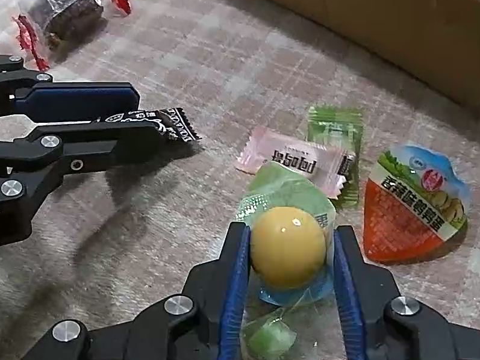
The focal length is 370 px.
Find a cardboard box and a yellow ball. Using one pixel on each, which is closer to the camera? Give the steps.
Cardboard box: pixel (453, 38), depth: about 14.6 cm
Yellow ball: pixel (285, 234), depth: about 11.3 cm
Depths: 11.3 < 14.6
Closer to the camera: yellow ball
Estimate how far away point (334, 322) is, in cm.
12.3
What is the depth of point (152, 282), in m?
0.136
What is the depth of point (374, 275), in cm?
9.1
